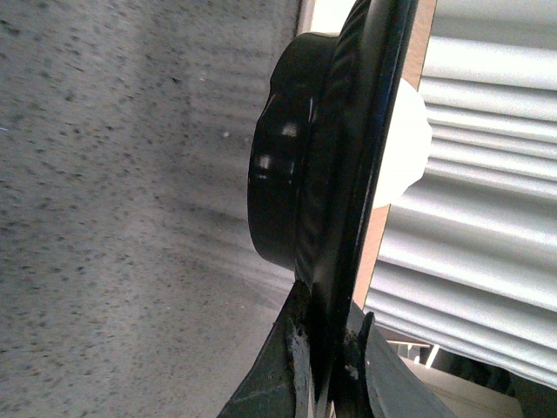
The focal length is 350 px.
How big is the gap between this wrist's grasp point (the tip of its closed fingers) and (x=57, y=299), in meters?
0.091

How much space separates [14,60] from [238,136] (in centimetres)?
14.0

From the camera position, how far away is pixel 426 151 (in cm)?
12.1

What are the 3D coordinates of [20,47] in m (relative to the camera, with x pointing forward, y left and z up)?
(0.093, 0.070, 0.045)

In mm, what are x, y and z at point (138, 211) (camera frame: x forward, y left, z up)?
(153, 62, 1)

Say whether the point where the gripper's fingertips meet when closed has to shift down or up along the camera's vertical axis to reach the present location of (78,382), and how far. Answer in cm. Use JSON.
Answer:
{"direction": "down", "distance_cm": 4.8}

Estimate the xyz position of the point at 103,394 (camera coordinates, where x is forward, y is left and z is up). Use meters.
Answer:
(0.161, 0.082, -0.085)

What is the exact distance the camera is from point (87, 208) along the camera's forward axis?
0.416 feet

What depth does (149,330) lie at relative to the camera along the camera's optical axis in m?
0.184

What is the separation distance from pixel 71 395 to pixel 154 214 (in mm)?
82

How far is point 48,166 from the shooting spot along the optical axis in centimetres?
10.8

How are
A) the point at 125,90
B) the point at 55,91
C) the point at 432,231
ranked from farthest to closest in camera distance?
the point at 432,231 > the point at 125,90 > the point at 55,91

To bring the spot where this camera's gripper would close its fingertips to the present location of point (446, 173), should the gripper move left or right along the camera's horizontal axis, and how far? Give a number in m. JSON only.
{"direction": "right", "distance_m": 0.265}

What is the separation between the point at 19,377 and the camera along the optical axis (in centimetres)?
11.7

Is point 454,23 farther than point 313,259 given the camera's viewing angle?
Yes

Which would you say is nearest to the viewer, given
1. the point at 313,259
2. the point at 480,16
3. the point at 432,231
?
the point at 313,259

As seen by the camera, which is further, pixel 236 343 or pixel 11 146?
pixel 236 343

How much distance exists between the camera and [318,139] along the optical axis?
8.9cm

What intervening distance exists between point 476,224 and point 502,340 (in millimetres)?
224

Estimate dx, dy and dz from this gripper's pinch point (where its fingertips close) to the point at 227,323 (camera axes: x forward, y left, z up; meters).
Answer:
(0.191, 0.051, -0.070)

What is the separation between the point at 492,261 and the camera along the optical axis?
59.6 centimetres

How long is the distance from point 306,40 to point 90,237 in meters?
0.106

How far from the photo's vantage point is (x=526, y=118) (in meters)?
0.492

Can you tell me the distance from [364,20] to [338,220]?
0.041m

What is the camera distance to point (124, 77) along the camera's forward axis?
0.419 feet

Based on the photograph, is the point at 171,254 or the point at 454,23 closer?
the point at 171,254

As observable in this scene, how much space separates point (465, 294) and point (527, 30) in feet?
1.408
